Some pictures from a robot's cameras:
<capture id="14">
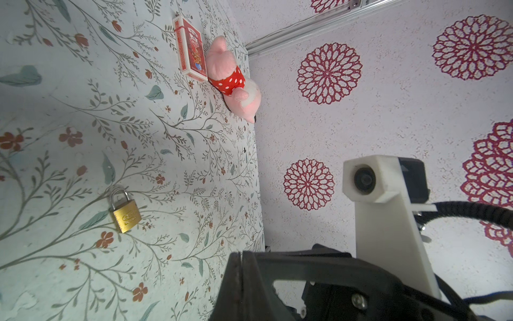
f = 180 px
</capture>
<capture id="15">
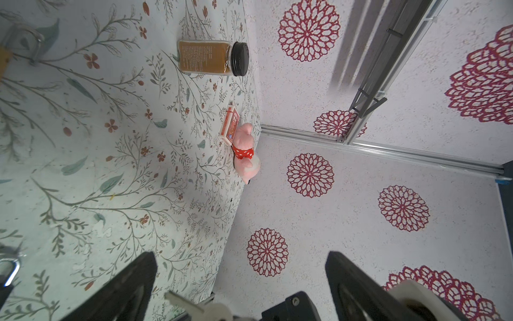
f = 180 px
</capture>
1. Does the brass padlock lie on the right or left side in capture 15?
Left.
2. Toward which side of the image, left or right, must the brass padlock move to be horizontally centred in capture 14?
Right.
